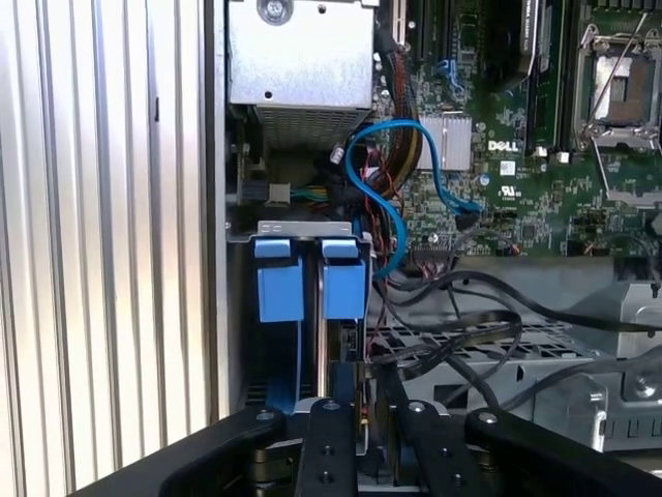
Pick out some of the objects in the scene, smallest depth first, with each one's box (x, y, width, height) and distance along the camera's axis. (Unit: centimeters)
- silver heatsink: [229, 0, 150, 150]; 17.5 cm
- black cable: [502, 345, 160, 66]; 24.6 cm
- black cable: [447, 355, 53, 54]; 27.2 cm
- black cable: [441, 288, 82, 118]; 27.5 cm
- silver heatsink: [418, 113, 55, 59]; 32.3 cm
- corrugated metal panel: [0, 0, 211, 497]; 33.1 cm
- black cable: [447, 227, 72, 37]; 34.1 cm
- CPU socket: [573, 23, 89, 184]; 34.4 cm
- green motherboard: [402, 0, 260, 257]; 34.6 cm

